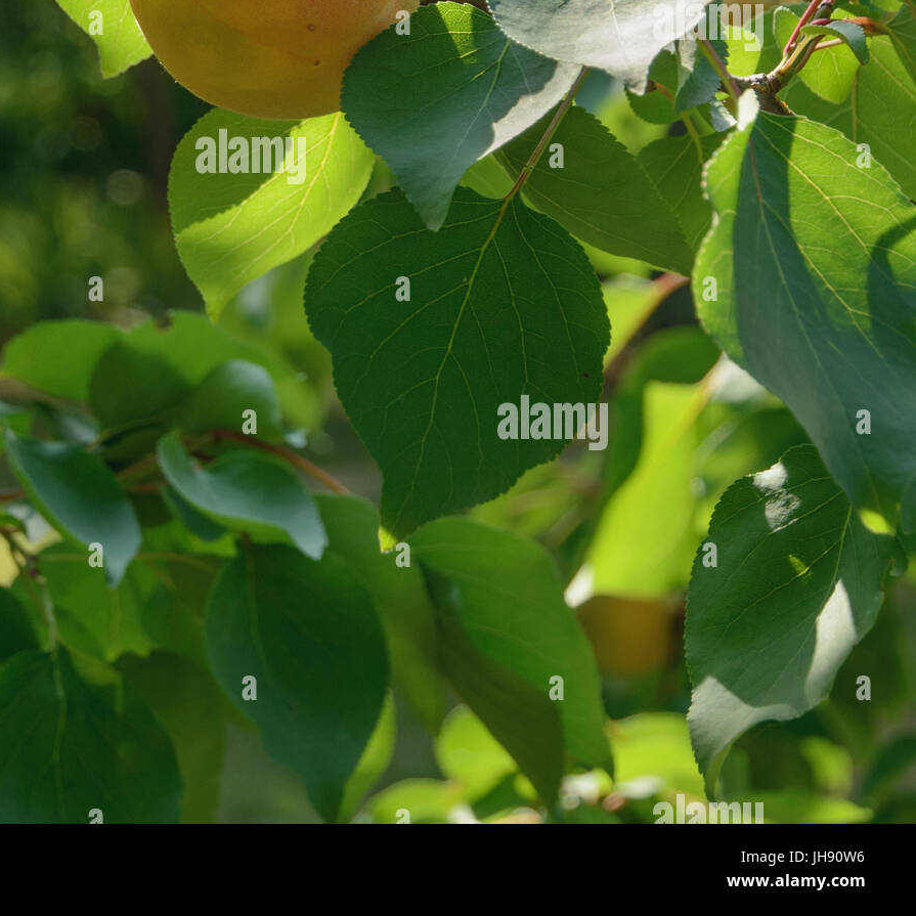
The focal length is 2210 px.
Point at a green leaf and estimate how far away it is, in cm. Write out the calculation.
Location: (453, 343)
Opposite edges: (445, 514), (460, 192)
Apparent size = sqrt((460 - 445)**2 + (514 - 192)**2) = 322 px
Actual size ~ 5.6 cm
Distance from the camera = focal length * actual size / apparent size = 2210 * 5.6 / 322 = 38.4 cm
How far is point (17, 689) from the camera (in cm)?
49.2
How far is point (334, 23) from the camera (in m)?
0.374
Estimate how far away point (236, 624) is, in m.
0.505
